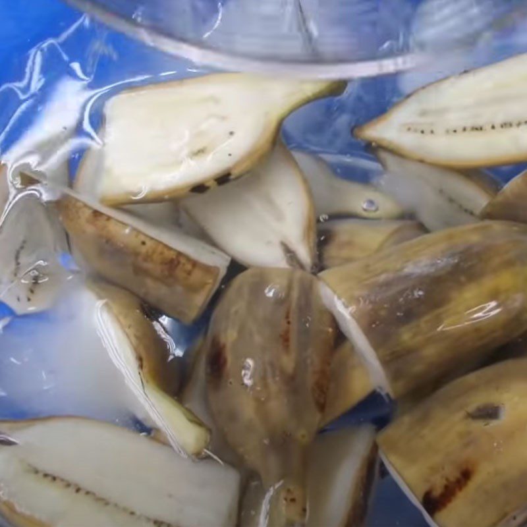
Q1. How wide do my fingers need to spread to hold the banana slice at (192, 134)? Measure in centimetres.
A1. roughly 3.2 cm

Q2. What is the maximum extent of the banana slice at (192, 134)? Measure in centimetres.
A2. roughly 8.3 cm

